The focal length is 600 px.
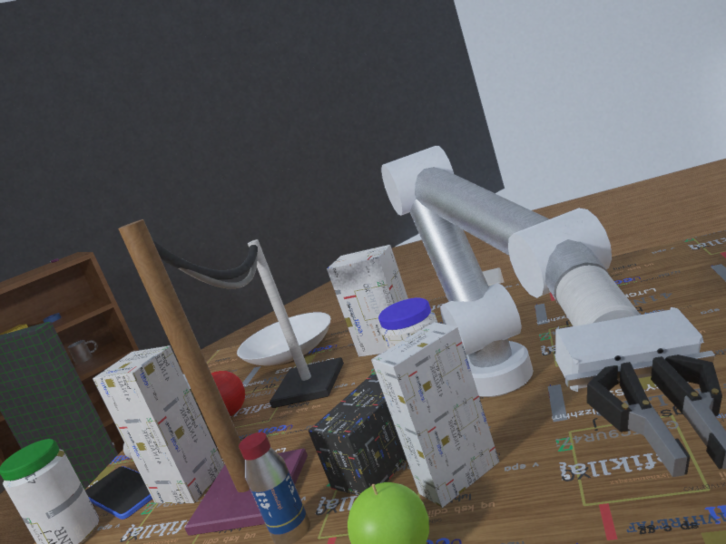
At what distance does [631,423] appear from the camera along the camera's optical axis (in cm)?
44.2

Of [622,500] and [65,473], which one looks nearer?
[622,500]

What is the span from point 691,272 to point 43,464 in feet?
3.121

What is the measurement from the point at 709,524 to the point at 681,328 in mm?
160

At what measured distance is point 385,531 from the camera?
523 mm

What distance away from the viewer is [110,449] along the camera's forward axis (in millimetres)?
1864

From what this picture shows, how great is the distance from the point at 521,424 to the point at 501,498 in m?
0.124

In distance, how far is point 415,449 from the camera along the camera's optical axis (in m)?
0.603

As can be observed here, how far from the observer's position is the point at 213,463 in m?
0.812

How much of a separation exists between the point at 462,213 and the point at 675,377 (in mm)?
333

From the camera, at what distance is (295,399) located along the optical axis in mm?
946

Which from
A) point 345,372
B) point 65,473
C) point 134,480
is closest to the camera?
point 65,473

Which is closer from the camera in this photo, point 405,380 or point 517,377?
point 405,380

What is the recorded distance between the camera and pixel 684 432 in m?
0.598

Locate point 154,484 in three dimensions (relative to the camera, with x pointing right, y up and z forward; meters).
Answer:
(-0.273, -0.279, 0.788)

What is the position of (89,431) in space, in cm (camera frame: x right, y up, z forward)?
(-82.2, -47.8, 180.4)

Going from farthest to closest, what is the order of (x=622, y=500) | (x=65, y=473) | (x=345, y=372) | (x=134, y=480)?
(x=345, y=372) → (x=134, y=480) → (x=65, y=473) → (x=622, y=500)

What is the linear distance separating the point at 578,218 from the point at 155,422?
1.803ft

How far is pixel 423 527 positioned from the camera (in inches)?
21.16

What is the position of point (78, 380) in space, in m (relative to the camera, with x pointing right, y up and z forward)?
(-0.858, -0.327, 1.812)

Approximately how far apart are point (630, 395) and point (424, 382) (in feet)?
0.632

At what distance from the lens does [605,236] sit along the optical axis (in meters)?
0.619
